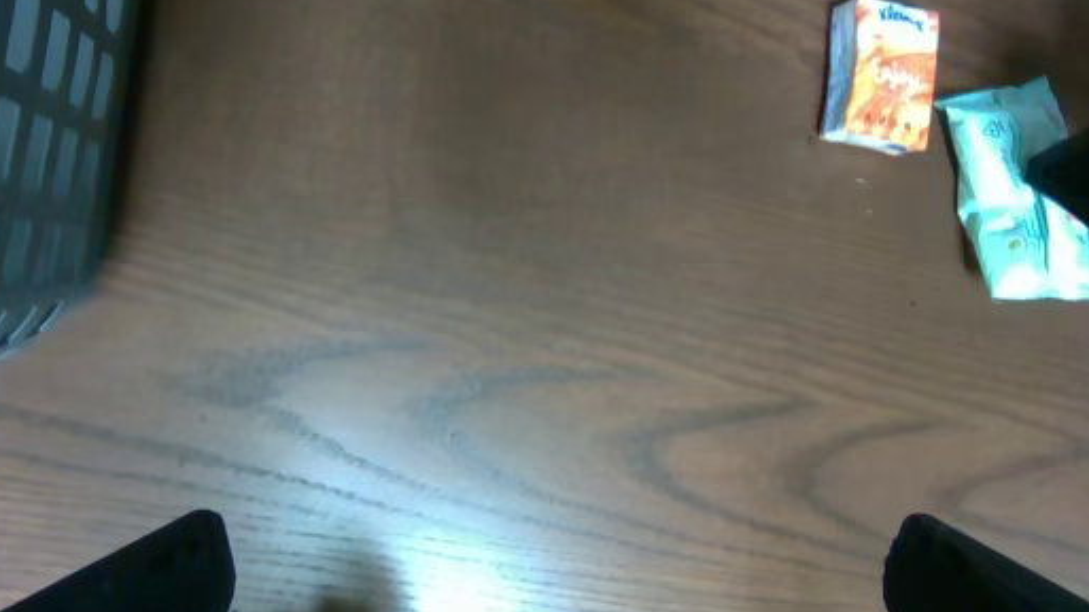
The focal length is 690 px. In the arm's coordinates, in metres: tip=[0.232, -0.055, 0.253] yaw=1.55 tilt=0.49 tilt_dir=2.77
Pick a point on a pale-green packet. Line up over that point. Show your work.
Pale-green packet: pixel (1032, 243)
Going straight down, the gripper lands at: (462, 372)
Error right in the image ≈ 0.307 m
Error up in the image ≈ 0.070 m
Image right, in the arm's axes = (cos(yaw), sin(yaw)) = (cos(1.55), sin(1.55)) = (0.021, 1.000)
Image up, in the arm's axes = (-sin(yaw), cos(yaw)) = (-1.000, 0.021)
Move = error right · image right + error up · image up = 0.307 · (0.021, 1.000) + 0.070 · (-1.000, 0.021) = (-0.064, 0.308) m
Target = tip + move = (0.232, -0.055) + (-0.064, 0.308) = (0.168, 0.253) m
Length of the move = √((-0.064)² + 0.308²) = 0.315 m
Already lined up (within 0.02 m)? 0.315 ≥ 0.02, so no
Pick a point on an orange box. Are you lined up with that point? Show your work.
Orange box: pixel (886, 32)
Going straight down, the gripper lands at: (462, 372)
Error right in the image ≈ 0.212 m
Error up in the image ≈ 0.175 m
Image right, in the arm's axes = (cos(yaw), sin(yaw)) = (cos(1.55), sin(1.55)) = (0.021, 1.000)
Image up, in the arm's axes = (-sin(yaw), cos(yaw)) = (-1.000, 0.021)
Move = error right · image right + error up · image up = 0.212 · (0.021, 1.000) + 0.175 · (-1.000, 0.021) = (-0.171, 0.216) m
Target = tip + move = (0.232, -0.055) + (-0.171, 0.216) = (0.061, 0.161) m
Length of the move = √((-0.171)² + 0.216²) = 0.275 m
Lined up (within 0.02 m)? 0.275 ≥ 0.02, so no
